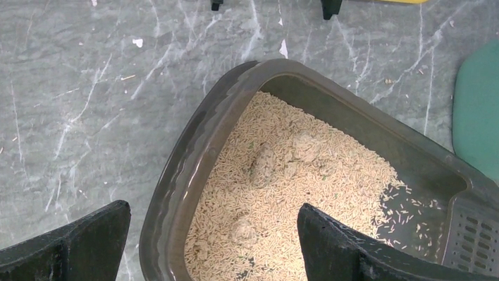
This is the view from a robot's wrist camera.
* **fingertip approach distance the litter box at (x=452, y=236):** 6.5 centimeters
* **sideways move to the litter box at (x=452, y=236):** right: 23.9 centimeters
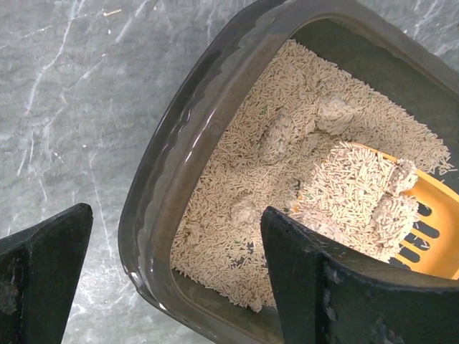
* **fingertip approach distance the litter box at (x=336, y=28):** 11.6 centimeters
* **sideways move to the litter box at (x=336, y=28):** right: 10.1 centimeters
